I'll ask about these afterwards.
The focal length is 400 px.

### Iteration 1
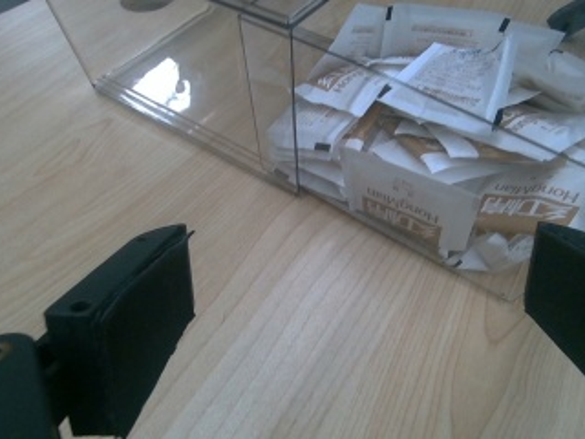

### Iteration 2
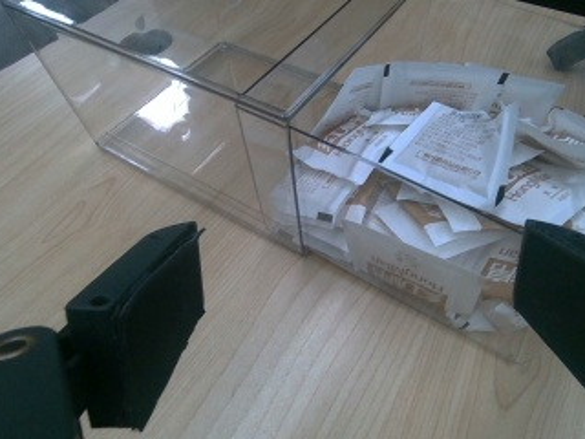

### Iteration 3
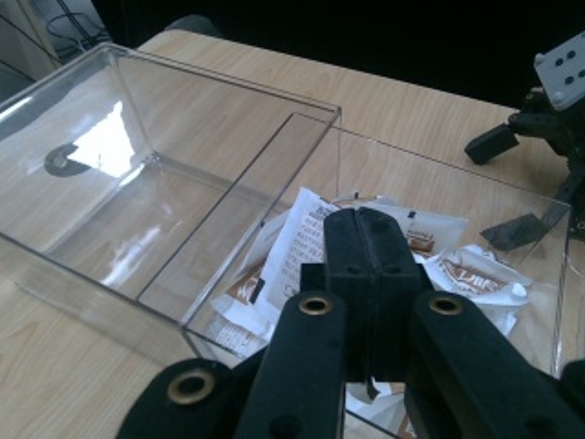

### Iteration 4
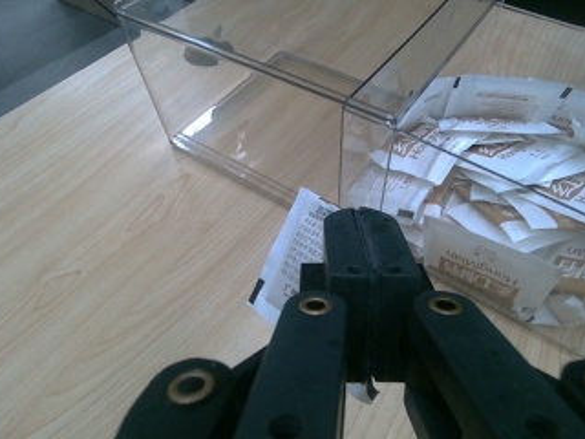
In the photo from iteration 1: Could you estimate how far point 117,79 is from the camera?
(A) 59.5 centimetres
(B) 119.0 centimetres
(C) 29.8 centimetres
C

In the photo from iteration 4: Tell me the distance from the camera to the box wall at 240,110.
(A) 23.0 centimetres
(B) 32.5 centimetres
A

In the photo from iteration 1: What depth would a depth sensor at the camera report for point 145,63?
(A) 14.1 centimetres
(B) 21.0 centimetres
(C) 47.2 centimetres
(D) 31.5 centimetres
D

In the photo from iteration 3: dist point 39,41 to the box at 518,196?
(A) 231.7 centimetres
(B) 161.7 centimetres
B

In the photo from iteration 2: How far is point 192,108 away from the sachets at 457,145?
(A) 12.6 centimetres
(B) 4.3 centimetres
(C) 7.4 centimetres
A

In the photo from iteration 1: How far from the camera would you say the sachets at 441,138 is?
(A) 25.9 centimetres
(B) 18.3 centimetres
B

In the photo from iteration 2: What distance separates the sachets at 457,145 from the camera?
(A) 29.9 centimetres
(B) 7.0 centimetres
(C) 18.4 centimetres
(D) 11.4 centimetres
C

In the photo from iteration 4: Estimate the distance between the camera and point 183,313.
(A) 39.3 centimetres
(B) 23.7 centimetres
B

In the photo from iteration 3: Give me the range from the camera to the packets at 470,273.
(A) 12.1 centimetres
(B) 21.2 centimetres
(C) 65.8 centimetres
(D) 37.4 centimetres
B

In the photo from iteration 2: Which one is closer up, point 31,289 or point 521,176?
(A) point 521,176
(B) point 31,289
A

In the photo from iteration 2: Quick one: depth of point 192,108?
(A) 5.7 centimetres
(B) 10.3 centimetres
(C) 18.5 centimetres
C

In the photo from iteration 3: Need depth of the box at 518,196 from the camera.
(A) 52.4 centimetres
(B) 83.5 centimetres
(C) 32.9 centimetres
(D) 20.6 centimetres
D

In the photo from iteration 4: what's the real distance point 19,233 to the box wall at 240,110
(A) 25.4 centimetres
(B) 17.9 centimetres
B

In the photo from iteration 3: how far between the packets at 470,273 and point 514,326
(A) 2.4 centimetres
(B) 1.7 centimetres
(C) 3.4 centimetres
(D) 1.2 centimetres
C

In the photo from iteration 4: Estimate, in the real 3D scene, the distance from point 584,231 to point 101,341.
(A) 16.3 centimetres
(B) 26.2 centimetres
B

